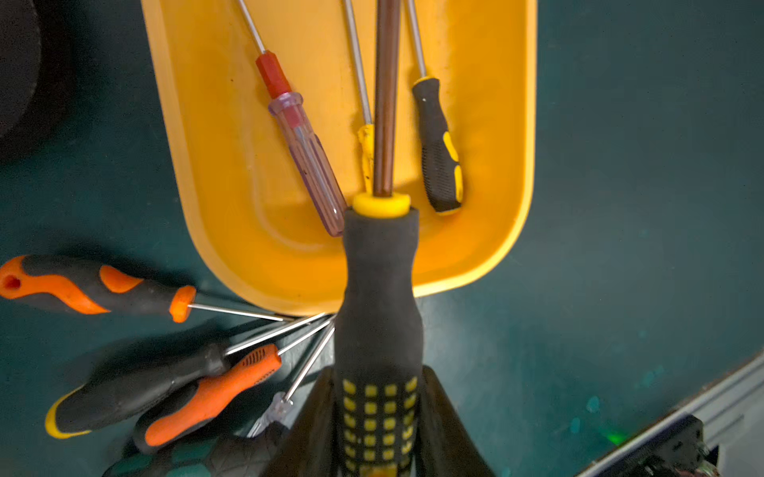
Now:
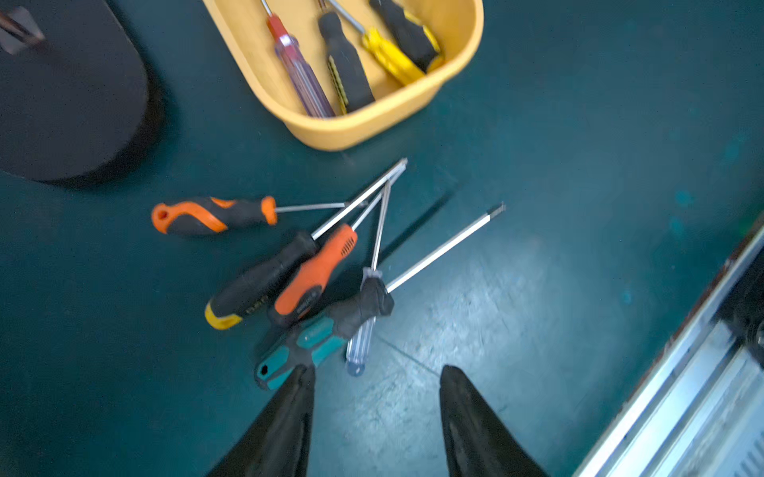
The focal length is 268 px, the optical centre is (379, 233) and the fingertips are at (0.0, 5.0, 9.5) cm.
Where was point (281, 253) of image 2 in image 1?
[178, 363]
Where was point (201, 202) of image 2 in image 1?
[79, 281]
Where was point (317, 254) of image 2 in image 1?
[222, 378]
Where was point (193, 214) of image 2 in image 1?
[59, 296]
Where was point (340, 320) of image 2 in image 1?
[218, 474]
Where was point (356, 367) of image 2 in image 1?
out of view
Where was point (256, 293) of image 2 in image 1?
[124, 411]
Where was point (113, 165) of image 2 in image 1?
out of view
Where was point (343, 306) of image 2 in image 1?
[228, 459]
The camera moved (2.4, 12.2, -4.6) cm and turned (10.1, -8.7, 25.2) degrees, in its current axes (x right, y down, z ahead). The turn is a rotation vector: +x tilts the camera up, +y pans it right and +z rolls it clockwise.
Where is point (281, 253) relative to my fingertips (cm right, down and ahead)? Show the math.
In image 1: (178, 363)
Lens distortion: small
Without the rotation = (178, 363) rotated by (-10.1, 8.7, -25.2) degrees = (298, 484)
Shift in y = 484 − 253 = 231 px
Pixels from centre = 484 − 233 = 251 px
Depth = (focal length × move down − pixels from centre × move ahead) / shift = (268 × 12.2 − 251 × (-4.6)) / 231 = (3269.6 − (-1154.6)) / 231 = 4424.2 / 231 = 19.2 cm
Right of the camera = (x − centre x) × depth / focal length = (281 − 379) × 19.2 / 268 = -7.0 cm
Down from the camera = (y − centre y) × depth / focal length = (253 − 233) × 19.2 / 268 = 1.4 cm
From the fingertips = (right, down, depth) − fingertips = (-7.0, 1.4, 19.2) − (0.0, 5.0, 9.5) = (-7.0, -3.6, 9.7) cm
If I closed now, would that point be between the fingertips? no
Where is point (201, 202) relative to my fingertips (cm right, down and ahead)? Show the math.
In image 1: (79, 281)
Lens distortion: small
Without the rotation = (79, 281) rotated by (-10.1, 8.7, -25.2) degrees = (191, 431)
Shift in y = 431 − 202 = 229 px
Pixels from centre = 431 − 233 = 198 px
Depth = (focal length × move down − pixels from centre × move ahead) / shift = (268 × 12.2 − 198 × (-4.6)) / 229 = (3269.6 − (-910.8)) / 229 = 4180.4 / 229 = 18.3 cm
Right of the camera = (x − centre x) × depth / focal length = (201 − 379) × 18.3 / 268 = -12.2 cm
Down from the camera = (y − centre y) × depth / focal length = (202 − 233) × 18.3 / 268 = -2.1 cm
From the fingertips = (right, down, depth) − fingertips = (-12.2, -2.1, 18.3) − (0.0, 5.0, 9.5) = (-12.2, -7.1, 8.8) cm
If I closed now, would that point be between the fingertips? no
